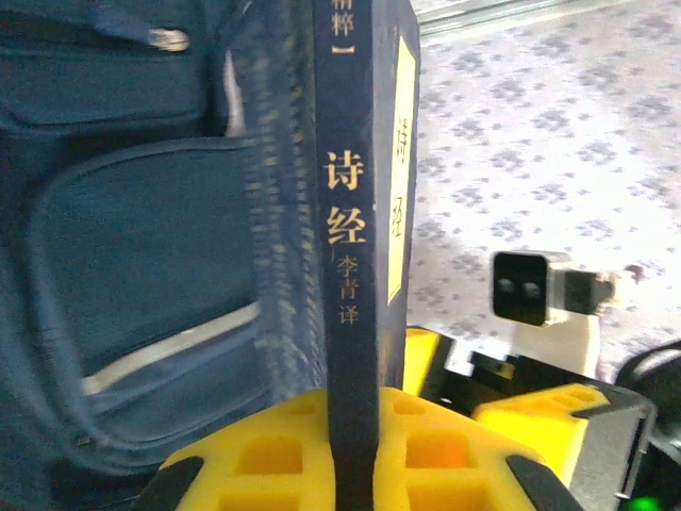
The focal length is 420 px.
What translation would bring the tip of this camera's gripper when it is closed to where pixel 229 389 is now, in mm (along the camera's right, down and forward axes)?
(-72, 51, 174)

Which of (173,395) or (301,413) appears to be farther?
(173,395)

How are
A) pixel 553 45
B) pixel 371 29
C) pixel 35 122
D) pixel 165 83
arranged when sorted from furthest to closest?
pixel 553 45
pixel 165 83
pixel 35 122
pixel 371 29

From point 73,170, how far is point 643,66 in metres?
0.74

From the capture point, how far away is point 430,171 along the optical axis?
759 millimetres

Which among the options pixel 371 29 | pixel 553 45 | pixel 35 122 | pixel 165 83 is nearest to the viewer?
pixel 371 29

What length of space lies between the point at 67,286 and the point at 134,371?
5.7 centimetres

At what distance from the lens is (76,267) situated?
7.13 inches

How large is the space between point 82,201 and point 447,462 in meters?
0.18

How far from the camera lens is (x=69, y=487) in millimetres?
209

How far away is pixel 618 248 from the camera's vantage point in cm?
62.6

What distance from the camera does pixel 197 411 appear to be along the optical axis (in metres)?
0.25

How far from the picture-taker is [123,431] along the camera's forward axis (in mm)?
212

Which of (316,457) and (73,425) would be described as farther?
(73,425)

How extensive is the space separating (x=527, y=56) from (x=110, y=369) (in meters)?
0.74

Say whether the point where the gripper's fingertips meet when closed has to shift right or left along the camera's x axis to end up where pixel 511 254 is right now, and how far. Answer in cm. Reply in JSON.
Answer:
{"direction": "right", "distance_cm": 9.4}

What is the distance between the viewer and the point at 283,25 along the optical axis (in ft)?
0.94

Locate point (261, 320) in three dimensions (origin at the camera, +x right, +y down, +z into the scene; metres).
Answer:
(-0.053, 0.045, 0.287)

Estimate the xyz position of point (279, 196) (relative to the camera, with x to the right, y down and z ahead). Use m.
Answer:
(-0.041, -0.041, 0.293)

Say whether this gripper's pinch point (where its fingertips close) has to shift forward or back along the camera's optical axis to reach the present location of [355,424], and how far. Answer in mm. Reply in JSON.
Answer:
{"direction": "back", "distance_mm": 25}

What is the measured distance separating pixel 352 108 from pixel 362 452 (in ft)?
0.18

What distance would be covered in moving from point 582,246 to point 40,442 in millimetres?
702

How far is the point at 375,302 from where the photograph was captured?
2.57 inches

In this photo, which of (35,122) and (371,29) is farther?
(35,122)

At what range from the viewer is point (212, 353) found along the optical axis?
0.829ft

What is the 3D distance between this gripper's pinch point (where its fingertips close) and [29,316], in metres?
0.15

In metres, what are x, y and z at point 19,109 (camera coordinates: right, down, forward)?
(-0.123, -0.057, 0.160)
